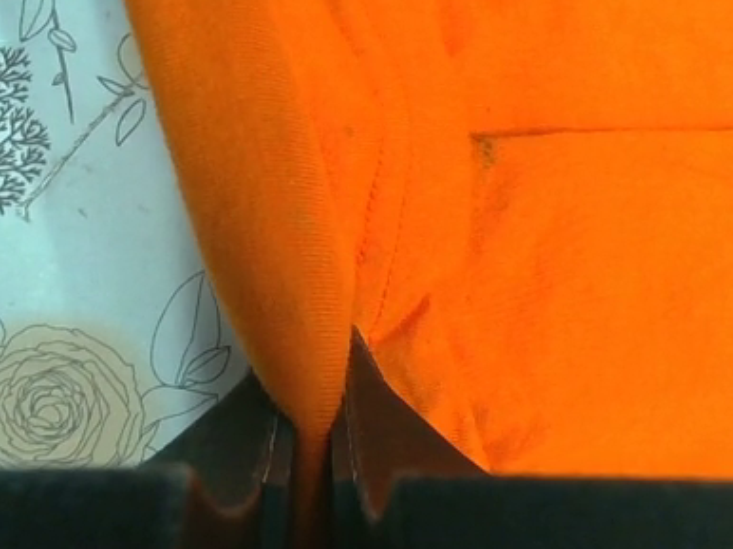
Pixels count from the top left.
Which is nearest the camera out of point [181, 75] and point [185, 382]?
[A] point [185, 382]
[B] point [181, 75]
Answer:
B
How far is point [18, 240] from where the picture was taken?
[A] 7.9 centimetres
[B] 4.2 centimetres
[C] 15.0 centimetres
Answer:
C
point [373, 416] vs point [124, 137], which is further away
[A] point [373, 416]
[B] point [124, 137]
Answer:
B
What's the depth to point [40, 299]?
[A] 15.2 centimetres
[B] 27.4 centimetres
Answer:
A
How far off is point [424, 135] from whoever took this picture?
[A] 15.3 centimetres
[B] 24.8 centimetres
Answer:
A
